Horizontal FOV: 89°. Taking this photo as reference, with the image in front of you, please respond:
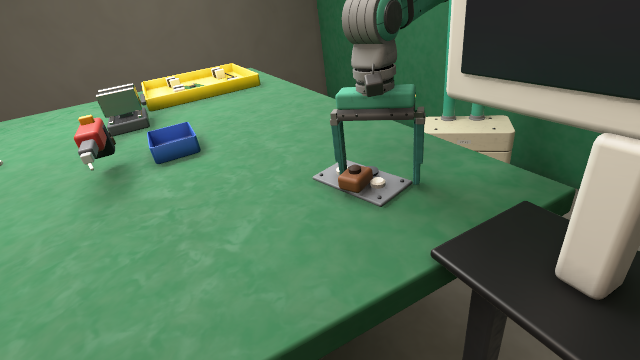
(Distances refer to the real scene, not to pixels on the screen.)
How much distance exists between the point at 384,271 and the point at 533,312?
17.0 cm

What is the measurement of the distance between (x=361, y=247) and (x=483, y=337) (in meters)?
0.470

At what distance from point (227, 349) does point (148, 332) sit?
4.44 inches

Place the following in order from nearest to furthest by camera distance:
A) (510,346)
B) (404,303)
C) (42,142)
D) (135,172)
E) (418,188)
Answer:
(404,303) < (418,188) < (135,172) < (510,346) < (42,142)

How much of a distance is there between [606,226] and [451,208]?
0.789 ft

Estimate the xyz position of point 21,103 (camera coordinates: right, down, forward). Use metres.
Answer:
(-2.475, -0.634, 2.723)

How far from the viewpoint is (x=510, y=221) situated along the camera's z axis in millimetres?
476

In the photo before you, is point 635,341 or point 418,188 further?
point 418,188

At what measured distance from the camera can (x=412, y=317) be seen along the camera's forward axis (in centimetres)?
122.5

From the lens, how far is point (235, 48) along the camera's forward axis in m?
3.324

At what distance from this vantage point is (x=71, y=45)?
2728 mm

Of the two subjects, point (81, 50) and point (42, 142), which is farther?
point (81, 50)

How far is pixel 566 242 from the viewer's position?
35.2 cm

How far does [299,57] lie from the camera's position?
366.8 centimetres

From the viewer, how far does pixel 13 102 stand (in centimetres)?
269.7

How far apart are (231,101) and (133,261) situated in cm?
94.7

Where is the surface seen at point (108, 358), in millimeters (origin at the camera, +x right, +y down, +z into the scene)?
(-246, 207, 382)

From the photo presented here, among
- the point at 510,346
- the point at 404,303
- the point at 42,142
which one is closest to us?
the point at 404,303

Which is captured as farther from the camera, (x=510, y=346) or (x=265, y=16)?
(x=265, y=16)

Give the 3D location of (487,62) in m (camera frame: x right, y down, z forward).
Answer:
(0.187, -0.131, 0.366)

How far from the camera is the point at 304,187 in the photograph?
0.667 meters

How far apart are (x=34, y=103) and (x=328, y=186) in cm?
327.1

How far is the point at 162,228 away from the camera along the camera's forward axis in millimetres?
603
